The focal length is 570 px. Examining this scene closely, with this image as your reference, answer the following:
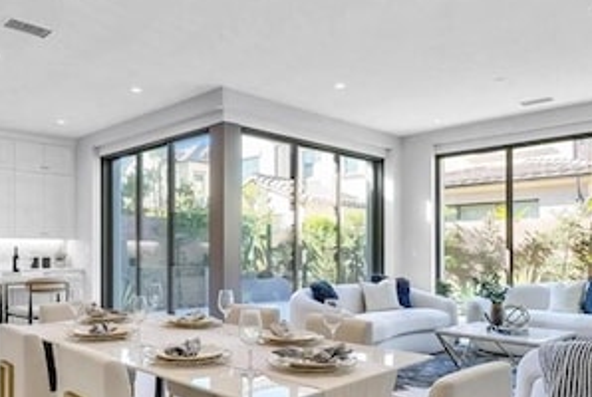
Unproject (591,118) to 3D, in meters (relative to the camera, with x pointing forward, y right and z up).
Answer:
(7.21, 3.39, 0.90)

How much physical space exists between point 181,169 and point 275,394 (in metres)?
5.72

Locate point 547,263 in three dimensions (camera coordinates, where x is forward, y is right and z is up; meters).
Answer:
(7.69, 3.17, -0.86)

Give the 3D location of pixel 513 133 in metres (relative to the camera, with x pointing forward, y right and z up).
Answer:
(7.86, 2.75, 0.79)

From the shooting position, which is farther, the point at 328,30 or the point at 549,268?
the point at 549,268

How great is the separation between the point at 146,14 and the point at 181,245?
3473mm

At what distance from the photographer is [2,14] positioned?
165 inches

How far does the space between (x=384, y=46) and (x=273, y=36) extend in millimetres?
995

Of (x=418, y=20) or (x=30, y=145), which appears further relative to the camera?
(x=30, y=145)

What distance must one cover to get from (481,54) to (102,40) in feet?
10.8

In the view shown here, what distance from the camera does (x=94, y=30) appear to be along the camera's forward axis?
4531 mm

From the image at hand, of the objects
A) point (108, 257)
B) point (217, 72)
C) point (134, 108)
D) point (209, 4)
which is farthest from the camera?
point (108, 257)

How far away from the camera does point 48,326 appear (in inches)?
118

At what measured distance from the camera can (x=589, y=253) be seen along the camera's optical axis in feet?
24.2

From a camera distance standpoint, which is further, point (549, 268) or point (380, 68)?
point (549, 268)

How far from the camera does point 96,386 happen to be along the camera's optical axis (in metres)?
1.77

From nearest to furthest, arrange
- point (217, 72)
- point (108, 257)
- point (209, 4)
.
point (209, 4) < point (217, 72) < point (108, 257)

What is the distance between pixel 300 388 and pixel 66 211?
24.5 feet

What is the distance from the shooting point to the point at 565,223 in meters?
7.63

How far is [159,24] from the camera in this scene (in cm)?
449

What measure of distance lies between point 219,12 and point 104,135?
4235 millimetres

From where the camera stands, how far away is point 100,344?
2509 mm

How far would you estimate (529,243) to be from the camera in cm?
785
